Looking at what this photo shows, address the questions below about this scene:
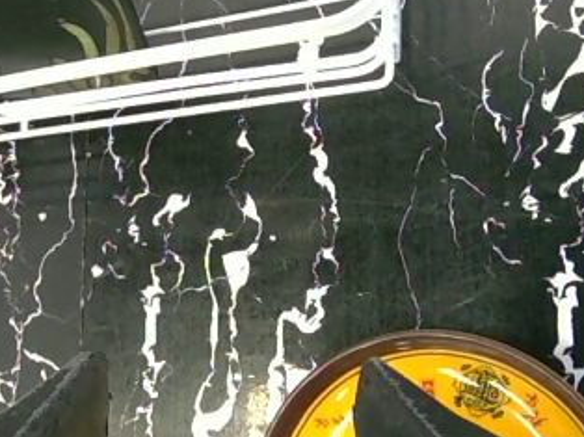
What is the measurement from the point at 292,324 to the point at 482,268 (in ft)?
0.286

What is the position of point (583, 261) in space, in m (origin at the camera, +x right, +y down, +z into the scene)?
(0.116, 0.018, 0.301)

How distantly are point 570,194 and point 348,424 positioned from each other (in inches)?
5.23

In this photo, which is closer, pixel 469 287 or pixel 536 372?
pixel 536 372

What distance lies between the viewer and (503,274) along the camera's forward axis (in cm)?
31.0

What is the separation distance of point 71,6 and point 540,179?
0.217 metres

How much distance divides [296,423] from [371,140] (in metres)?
0.132

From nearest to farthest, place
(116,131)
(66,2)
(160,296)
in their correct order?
(66,2) → (160,296) → (116,131)

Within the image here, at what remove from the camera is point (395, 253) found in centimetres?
32.7

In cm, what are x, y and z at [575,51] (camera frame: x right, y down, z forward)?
(11.7, -6.9, 31.8)

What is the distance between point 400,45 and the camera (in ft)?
1.127

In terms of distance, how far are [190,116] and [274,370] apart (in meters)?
0.136

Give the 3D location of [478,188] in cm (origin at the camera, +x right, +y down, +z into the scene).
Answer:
(7.9, -1.2, 32.0)

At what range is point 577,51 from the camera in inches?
12.52

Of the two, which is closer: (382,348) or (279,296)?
(382,348)

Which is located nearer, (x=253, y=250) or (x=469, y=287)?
(x=469, y=287)

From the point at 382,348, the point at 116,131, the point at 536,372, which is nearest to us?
the point at 536,372

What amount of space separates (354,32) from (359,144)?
5.4cm

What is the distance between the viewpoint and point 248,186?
35.6 cm

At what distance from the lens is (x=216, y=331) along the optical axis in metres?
0.347

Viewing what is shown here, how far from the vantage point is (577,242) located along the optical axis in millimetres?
303

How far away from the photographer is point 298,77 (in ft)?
1.156

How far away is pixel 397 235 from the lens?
1.076 ft
